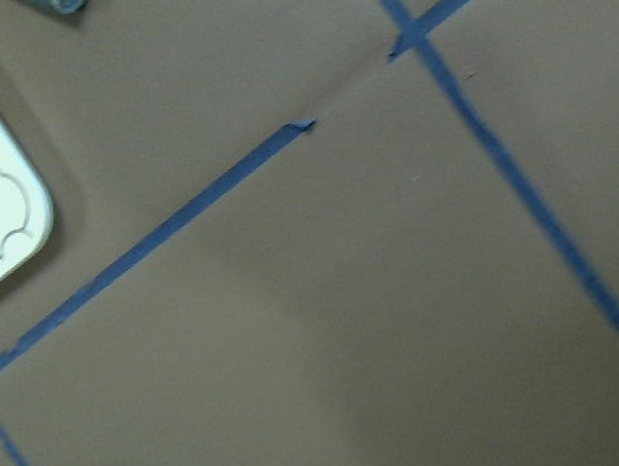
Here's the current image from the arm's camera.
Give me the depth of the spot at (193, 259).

Approximately 368 mm.

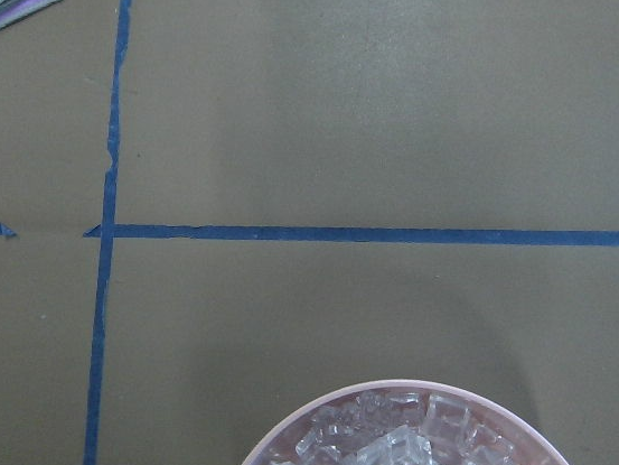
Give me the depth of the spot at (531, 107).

Approximately 366 mm.

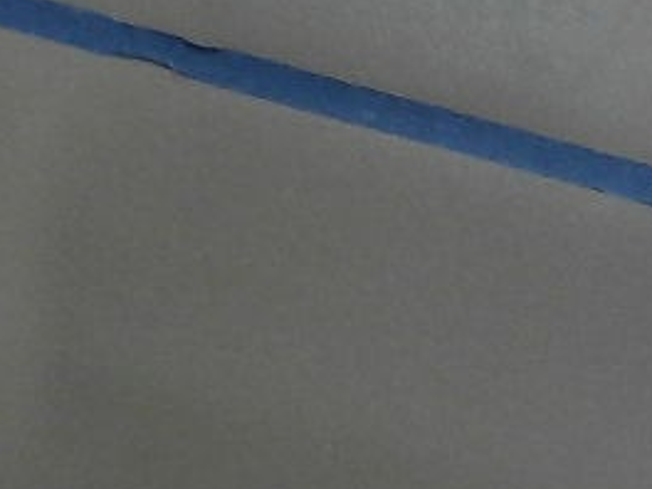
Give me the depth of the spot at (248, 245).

Approximately 288 mm.

